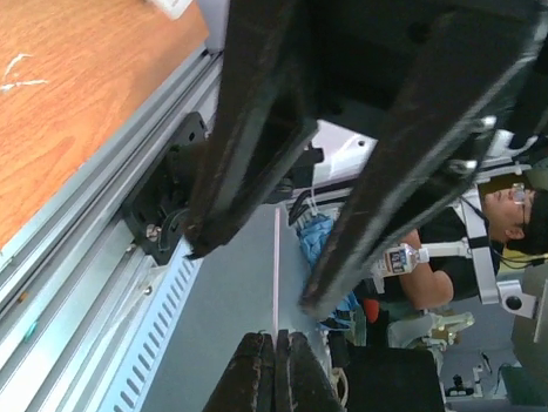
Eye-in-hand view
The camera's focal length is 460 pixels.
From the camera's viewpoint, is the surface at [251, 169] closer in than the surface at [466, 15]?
no
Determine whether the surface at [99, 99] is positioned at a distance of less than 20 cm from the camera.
no
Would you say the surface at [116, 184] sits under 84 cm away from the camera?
yes
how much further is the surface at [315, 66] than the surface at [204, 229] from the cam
2.8 cm
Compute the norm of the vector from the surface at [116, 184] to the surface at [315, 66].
27.3 cm
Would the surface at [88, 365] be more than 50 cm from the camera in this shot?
no
